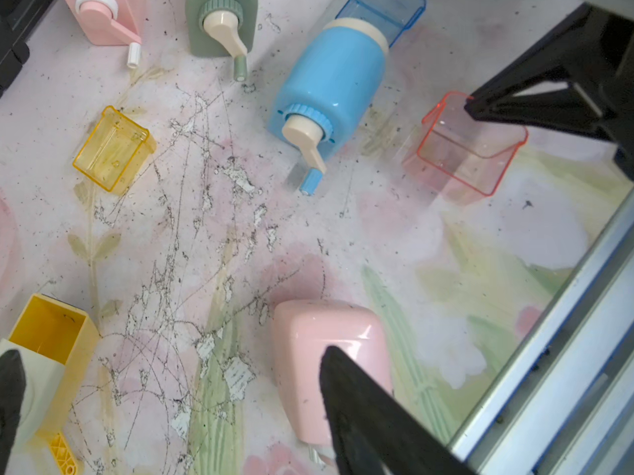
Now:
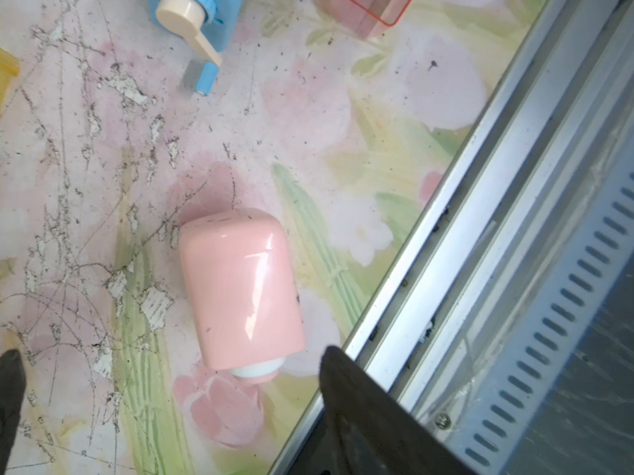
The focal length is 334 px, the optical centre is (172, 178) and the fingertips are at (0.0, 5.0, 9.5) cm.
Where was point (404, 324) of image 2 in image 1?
[500, 466]
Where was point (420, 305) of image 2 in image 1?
[518, 448]
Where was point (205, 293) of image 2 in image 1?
[305, 365]
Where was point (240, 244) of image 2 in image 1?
[341, 327]
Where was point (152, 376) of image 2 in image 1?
[224, 448]
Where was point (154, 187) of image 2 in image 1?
[250, 264]
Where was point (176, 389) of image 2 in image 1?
[247, 469]
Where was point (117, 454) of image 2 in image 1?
out of view
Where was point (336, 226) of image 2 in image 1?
[424, 339]
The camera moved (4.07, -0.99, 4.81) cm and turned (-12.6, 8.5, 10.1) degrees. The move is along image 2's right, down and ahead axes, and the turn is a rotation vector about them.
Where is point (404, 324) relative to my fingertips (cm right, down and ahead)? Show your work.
In image 1: (500, 466)
Lens distortion: small, but non-square pixels can throw off triangulation
Depth by eye ≈ 23.5 cm
Right of the camera ≈ 16.4 cm
Down from the camera ≈ 9.6 cm
From the fingertips = (right, down, depth) - fingertips = (16.4, 9.6, 23.5) - (0.0, 5.0, 9.5) = (16.4, 4.6, 14.0) cm
Would closing now pinch that exact spot? no
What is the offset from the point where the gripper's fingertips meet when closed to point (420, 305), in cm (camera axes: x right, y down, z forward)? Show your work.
In image 1: (518, 448)
Lens distortion: small, but non-square pixels can throw off triangulation
Depth by eye ≈ 23.4 cm
Right of the camera ≈ 17.4 cm
Down from the camera ≈ 8.3 cm
From the fingertips = (right, down, depth) - fingertips = (17.4, 8.3, 23.4) - (0.0, 5.0, 9.5) = (17.4, 3.3, 13.9) cm
Would closing now pinch that exact spot? no
